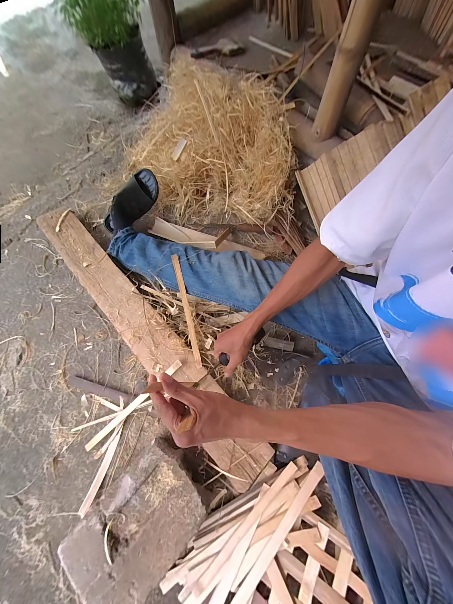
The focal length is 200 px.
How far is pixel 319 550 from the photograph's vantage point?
0.443m

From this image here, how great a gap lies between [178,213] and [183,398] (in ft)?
2.301

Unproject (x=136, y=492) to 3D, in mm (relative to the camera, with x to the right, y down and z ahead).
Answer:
(-204, 430, 455)

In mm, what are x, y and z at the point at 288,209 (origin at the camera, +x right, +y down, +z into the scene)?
(207, -311, 674)

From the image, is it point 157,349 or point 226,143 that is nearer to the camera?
point 157,349

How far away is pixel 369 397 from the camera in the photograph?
34.3cm

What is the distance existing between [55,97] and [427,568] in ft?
6.480

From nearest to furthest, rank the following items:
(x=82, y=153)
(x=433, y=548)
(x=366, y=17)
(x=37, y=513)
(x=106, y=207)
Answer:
(x=433, y=548) → (x=366, y=17) → (x=37, y=513) → (x=106, y=207) → (x=82, y=153)

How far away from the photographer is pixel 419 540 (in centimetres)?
21.5

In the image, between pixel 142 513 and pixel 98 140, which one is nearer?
pixel 142 513

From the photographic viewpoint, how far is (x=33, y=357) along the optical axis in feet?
2.130

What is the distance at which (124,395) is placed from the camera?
0.596 metres

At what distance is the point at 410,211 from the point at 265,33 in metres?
1.123

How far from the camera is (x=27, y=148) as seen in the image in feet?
3.322

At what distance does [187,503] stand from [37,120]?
1820 mm

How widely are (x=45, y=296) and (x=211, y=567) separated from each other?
35.70 inches

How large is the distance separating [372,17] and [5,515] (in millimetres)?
1483

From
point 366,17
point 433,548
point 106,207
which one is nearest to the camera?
point 433,548

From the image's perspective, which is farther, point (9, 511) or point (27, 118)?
point (27, 118)

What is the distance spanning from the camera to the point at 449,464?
216 mm

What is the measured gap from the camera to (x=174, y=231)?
74.5cm

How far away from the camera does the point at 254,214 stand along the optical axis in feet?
2.247

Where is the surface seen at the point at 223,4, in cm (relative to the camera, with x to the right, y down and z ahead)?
(-1.1, -103.6, 70.0)
